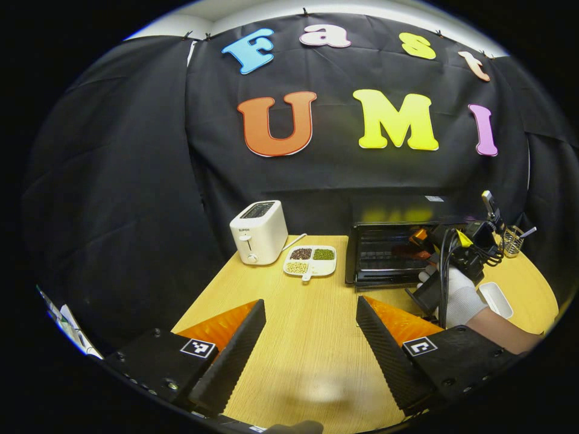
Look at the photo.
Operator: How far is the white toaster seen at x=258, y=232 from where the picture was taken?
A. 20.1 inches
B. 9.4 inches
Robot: A. 20.1 inches
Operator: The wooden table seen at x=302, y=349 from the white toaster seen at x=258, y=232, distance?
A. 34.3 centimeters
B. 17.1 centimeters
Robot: A. 34.3 centimeters
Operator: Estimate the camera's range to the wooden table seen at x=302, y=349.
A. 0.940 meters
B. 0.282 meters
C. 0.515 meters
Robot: B. 0.282 meters
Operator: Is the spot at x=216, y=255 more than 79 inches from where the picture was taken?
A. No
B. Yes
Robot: A. No
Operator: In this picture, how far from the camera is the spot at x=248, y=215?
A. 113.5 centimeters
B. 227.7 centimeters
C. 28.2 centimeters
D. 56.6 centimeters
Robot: D. 56.6 centimeters
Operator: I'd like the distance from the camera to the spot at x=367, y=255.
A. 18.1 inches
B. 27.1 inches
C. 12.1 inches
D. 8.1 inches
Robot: A. 18.1 inches
